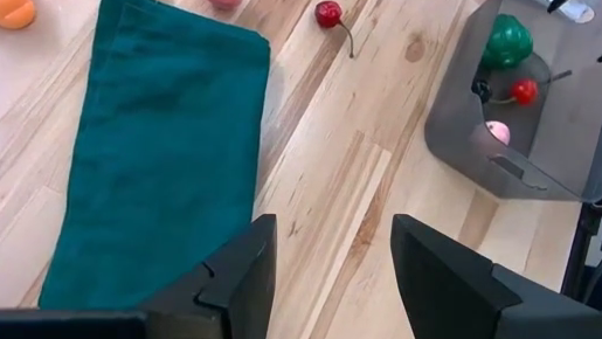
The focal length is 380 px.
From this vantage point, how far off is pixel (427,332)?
83 mm.
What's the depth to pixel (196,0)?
308 mm.
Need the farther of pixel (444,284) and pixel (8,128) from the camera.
Pixel (8,128).
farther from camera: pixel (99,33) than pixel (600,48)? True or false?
False.
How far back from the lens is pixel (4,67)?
257 mm.
